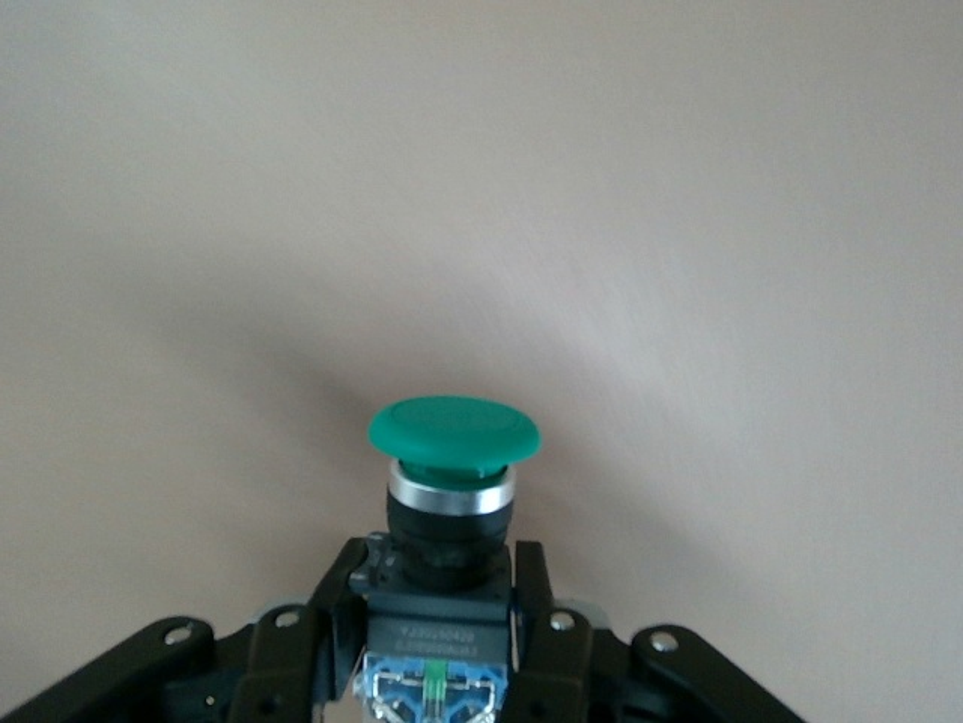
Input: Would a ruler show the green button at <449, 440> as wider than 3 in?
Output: no
